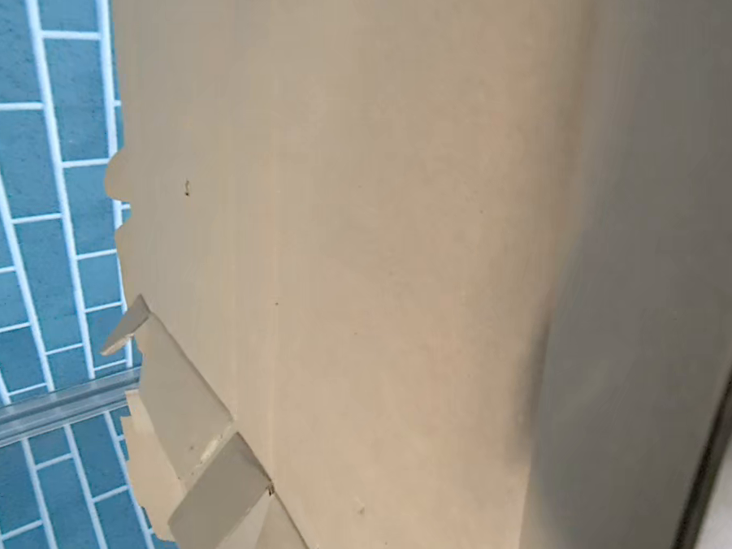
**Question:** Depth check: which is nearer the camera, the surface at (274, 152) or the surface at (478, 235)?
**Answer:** surface at (478, 235)

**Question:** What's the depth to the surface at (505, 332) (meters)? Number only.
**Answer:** 0.130

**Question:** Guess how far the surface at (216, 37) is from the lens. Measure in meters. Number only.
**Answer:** 0.273

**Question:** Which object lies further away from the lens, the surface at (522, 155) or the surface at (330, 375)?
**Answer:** surface at (330, 375)

